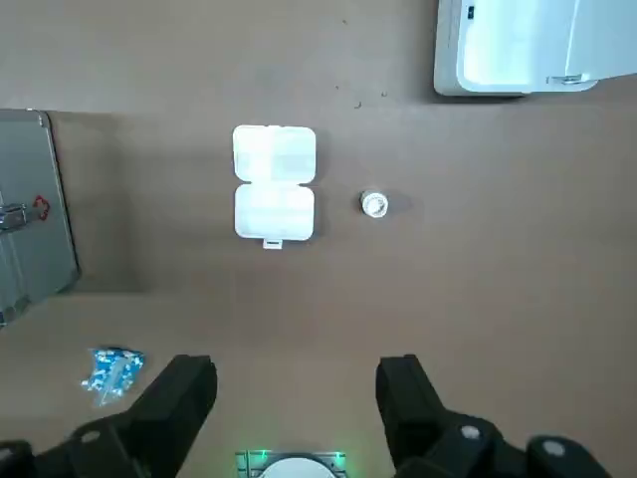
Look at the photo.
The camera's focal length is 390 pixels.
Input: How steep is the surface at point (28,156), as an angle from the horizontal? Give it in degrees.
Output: Around 88 degrees.
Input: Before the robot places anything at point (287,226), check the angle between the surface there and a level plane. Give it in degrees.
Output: Around 13 degrees.
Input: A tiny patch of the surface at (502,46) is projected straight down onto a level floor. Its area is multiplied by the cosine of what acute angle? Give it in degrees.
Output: Around 1 degree.
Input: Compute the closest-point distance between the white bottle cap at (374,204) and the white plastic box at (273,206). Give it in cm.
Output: Around 6.4cm.
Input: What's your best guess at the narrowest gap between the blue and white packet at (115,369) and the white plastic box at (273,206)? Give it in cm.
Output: Around 27.1cm.
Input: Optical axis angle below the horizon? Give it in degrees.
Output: Around 73 degrees.
